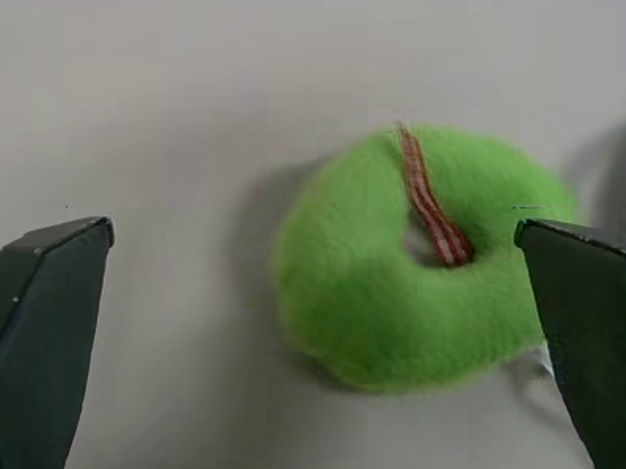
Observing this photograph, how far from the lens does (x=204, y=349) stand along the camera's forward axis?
13.0 cm

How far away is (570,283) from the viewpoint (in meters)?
0.09

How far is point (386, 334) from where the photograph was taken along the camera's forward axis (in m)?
0.12

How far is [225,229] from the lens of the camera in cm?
14.1

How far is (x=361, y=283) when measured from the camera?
0.12 meters

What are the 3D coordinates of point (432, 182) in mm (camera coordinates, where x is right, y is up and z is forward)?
(26, 11, 136)

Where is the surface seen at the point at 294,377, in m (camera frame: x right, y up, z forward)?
(-0.004, -0.030, 0.132)

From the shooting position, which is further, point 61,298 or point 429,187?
point 429,187

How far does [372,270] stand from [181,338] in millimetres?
42

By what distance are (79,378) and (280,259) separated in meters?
0.05

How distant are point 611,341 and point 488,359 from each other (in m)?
0.04

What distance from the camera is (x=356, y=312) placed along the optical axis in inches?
4.75

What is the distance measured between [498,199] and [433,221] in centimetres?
1.4

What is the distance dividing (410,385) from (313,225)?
0.118 ft

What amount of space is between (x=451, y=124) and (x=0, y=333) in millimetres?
129

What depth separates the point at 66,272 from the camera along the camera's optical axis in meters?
0.08

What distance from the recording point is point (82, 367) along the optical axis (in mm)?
85

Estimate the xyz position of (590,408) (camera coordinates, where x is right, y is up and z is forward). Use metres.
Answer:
(0.036, -0.023, 0.086)

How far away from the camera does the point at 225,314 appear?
13.4 centimetres
